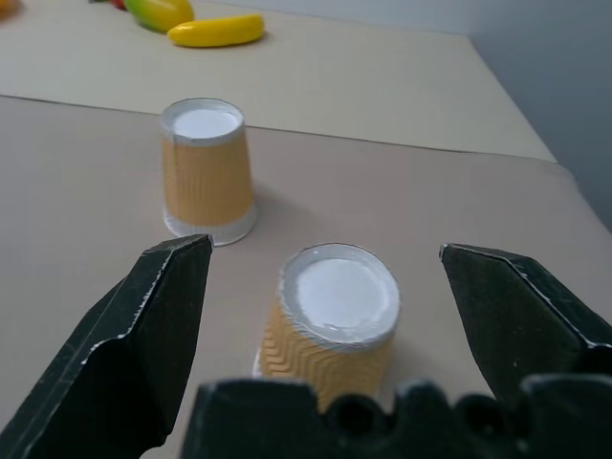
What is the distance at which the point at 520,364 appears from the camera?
7.1cm

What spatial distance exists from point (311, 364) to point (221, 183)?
0.479ft

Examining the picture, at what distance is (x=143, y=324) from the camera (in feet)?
0.198

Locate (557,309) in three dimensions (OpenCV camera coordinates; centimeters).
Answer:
(4.3, 1.4, 6.4)

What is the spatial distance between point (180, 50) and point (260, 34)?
0.130 metres

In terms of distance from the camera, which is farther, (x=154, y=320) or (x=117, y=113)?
(x=117, y=113)

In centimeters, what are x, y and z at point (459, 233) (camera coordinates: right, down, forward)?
(13.8, 0.5, 33.1)

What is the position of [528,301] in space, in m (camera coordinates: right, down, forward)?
(0.042, 0.014, 0.069)

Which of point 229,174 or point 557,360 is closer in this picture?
point 557,360

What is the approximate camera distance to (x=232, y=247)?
288mm

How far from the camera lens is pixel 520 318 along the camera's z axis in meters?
0.071

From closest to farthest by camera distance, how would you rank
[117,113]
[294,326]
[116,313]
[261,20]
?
[116,313], [294,326], [117,113], [261,20]

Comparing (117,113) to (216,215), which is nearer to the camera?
(216,215)

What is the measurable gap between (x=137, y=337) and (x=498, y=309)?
69 millimetres

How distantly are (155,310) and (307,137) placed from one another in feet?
1.227

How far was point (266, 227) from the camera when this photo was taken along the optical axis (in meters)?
0.307

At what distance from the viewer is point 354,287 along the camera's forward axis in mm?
171

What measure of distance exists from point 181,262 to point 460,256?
0.067 metres

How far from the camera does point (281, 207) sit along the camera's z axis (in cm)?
32.7

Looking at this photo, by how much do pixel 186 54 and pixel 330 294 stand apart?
1.666 ft

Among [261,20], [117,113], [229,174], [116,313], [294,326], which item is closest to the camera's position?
[116,313]

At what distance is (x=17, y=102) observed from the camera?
1.328 ft

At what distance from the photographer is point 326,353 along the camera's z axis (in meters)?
0.151
